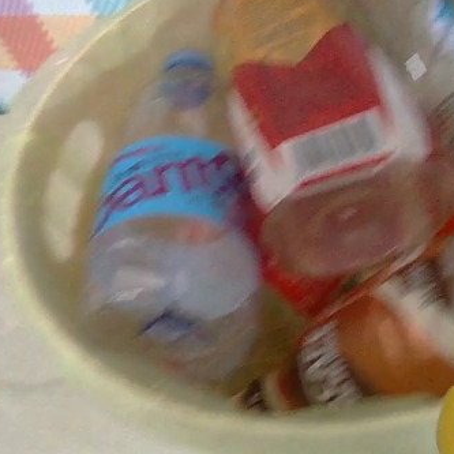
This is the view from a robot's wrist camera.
To bring the blue-labelled bottle at (164,228) into the middle of the view after focusing on the orange-brown bottle at (374,357), should I tell the operator to pan right or left?
left
Measuring in pixels up from the bottom edge of the photo, is the orange-brown bottle at (374,357) at a greater height than the blue-labelled bottle at (164,228)?
no
In a mirror-image copy of this photo, is the blue-labelled bottle at (164,228) to the left or right of the red-labelled bottle at (314,132)?
right
With col = int(2 * x / width), which index would the orange-brown bottle at (374,357) get, column 1 or column 0?
column 1
Measuring the gap starting at the gripper and ending at the red-labelled bottle at (314,132), which direction would the ruler point, from the camera's view, left or right?
right
